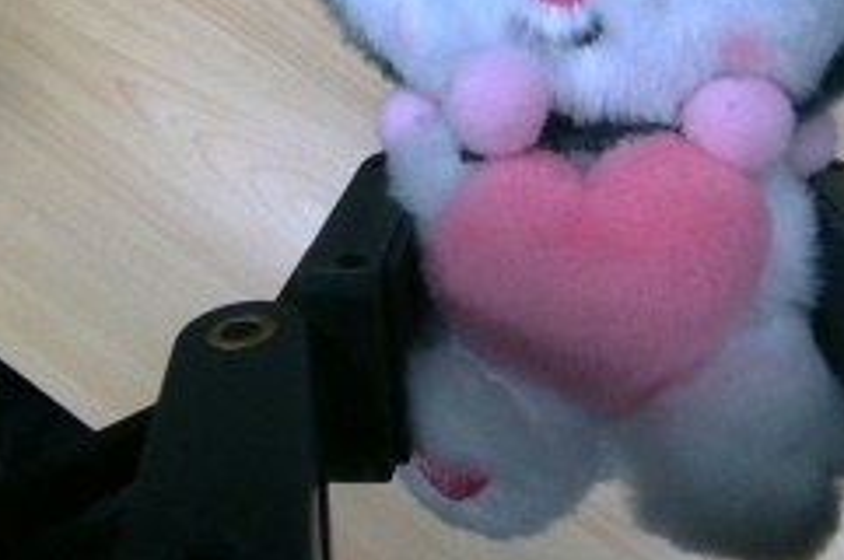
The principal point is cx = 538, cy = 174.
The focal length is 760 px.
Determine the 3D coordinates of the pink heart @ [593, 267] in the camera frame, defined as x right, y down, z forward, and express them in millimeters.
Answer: (5, 9, 74)
